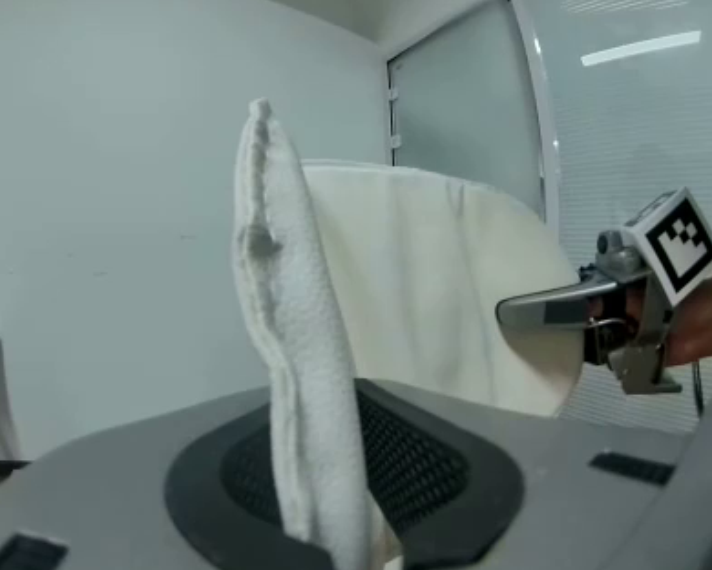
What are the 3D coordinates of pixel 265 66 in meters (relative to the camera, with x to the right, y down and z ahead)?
(-0.491, -1.202, 1.187)

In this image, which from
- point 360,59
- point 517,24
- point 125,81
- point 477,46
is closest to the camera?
point 125,81

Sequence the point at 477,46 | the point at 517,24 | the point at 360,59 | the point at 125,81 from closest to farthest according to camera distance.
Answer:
the point at 125,81, the point at 517,24, the point at 477,46, the point at 360,59

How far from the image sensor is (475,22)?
3.516ft

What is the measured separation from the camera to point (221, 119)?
1118 mm

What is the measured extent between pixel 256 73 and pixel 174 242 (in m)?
1.00

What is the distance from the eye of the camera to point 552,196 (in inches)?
40.99

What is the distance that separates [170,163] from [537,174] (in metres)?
1.69

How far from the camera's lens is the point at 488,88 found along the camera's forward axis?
1151 millimetres

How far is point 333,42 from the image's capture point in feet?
4.60

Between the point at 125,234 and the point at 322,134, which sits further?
the point at 322,134

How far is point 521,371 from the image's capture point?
20.2 centimetres

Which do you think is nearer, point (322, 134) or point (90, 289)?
point (90, 289)

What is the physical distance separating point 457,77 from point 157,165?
1652 millimetres

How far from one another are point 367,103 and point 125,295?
5.995 ft

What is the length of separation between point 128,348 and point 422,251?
140.0 centimetres

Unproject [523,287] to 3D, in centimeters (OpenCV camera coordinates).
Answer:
(14.3, 0.5, 22.0)

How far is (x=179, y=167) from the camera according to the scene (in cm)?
104.9

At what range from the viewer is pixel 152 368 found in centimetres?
110.2

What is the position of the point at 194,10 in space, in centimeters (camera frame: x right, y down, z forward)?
(-84.7, -144.0, 87.9)

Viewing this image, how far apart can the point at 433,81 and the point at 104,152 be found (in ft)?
5.97

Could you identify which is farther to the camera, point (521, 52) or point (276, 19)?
point (276, 19)

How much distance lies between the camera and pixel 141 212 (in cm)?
98.4
